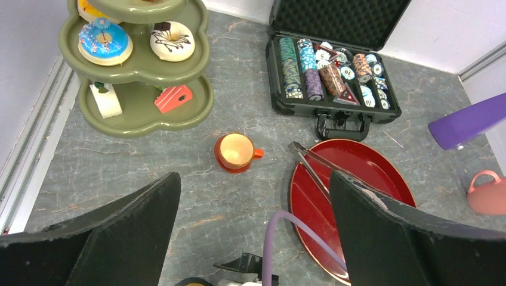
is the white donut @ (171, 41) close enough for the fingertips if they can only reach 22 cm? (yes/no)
no

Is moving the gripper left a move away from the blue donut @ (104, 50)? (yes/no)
no

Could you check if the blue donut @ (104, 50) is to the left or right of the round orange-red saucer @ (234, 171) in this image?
left

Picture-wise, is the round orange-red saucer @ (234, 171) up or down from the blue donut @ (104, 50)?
down

